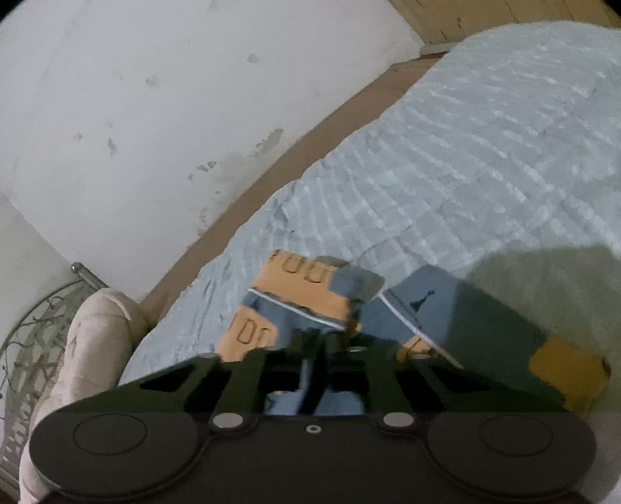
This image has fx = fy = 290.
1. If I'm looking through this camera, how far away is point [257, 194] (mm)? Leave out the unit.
982
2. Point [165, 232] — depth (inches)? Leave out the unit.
54.4
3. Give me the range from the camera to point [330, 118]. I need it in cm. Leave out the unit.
99.0
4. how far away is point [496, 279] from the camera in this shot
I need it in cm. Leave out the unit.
11.3
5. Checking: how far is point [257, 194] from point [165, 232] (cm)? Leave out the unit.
71.2
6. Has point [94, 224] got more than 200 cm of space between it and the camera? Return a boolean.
False
